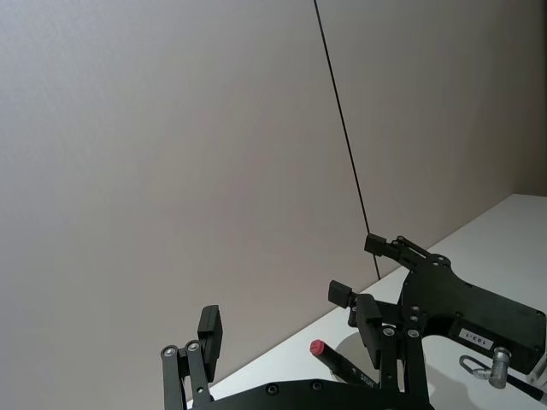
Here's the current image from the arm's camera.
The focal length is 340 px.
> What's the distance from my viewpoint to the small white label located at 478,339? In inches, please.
9.3
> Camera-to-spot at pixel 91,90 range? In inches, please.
14.7
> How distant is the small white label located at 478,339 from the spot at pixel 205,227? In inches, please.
13.1
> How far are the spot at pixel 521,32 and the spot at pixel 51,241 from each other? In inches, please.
36.9
